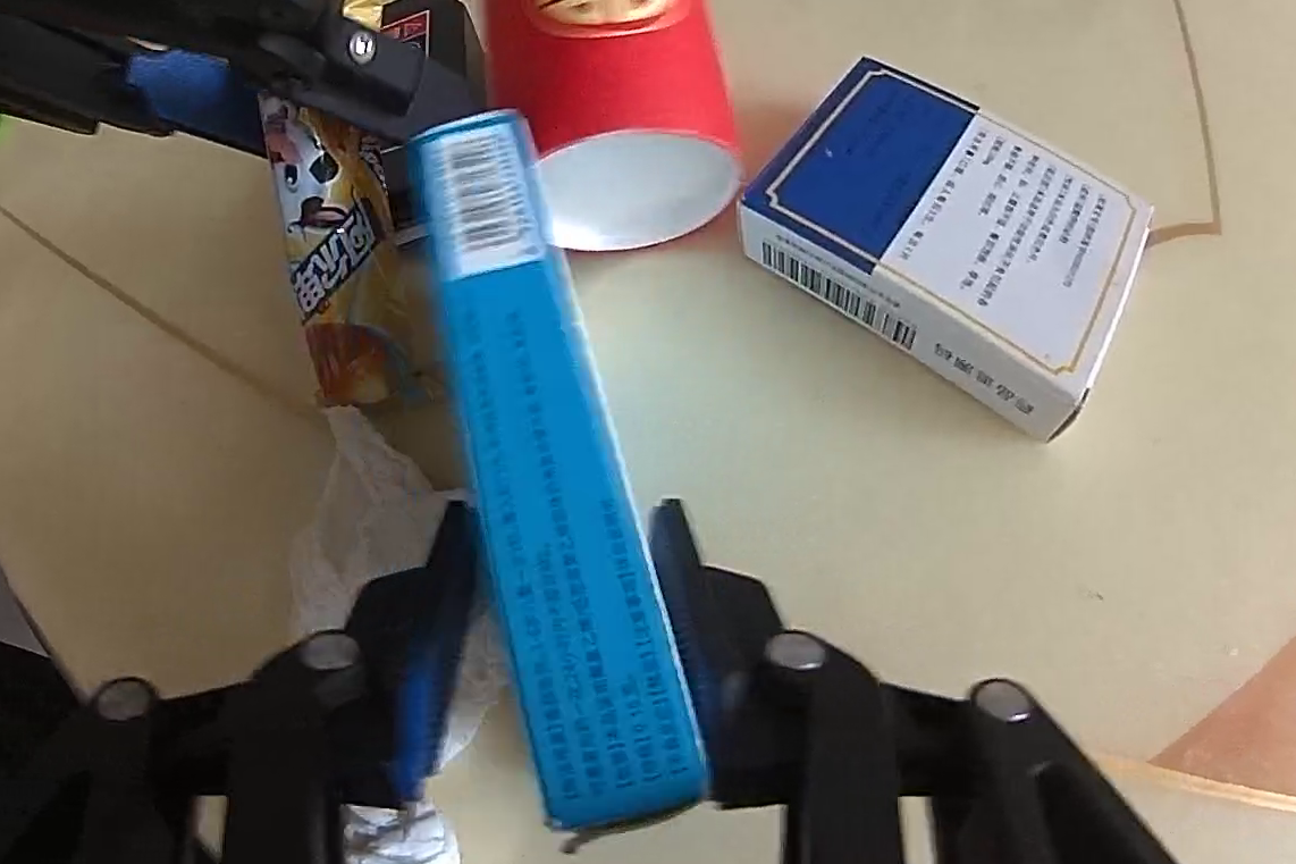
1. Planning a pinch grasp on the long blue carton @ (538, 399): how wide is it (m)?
0.020 m, roughly.
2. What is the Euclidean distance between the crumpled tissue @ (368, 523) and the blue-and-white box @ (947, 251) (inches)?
Best guess: 5.4 in.
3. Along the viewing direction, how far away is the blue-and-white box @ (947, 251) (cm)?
12.6 cm, roughly.
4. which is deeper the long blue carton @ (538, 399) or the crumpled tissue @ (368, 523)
It would be the crumpled tissue.
